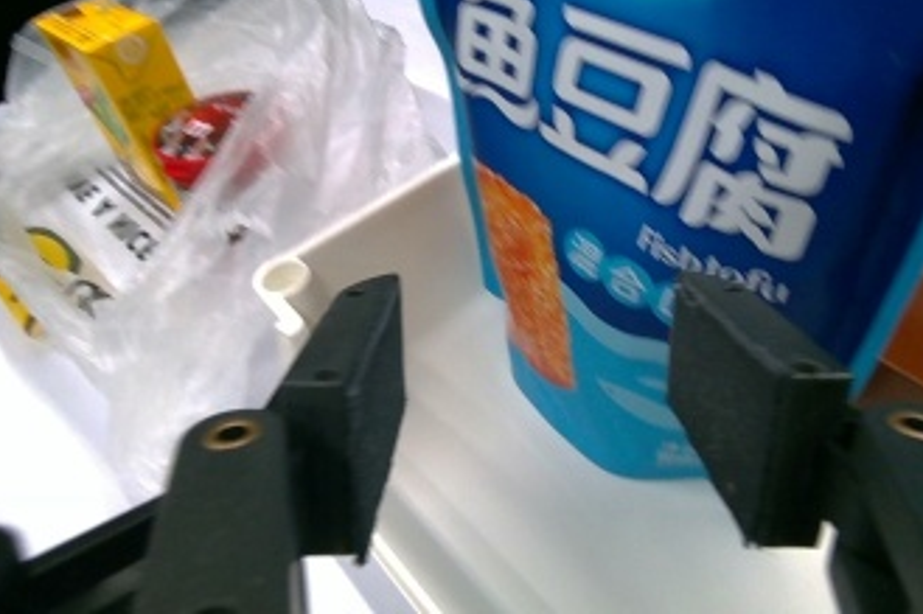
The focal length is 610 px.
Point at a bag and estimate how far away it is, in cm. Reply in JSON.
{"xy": [158, 321], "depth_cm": 22.7}
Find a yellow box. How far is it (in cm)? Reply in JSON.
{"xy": [105, 40], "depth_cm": 30.2}
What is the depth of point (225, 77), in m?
0.425
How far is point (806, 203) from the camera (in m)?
0.123
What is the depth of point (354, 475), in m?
0.072
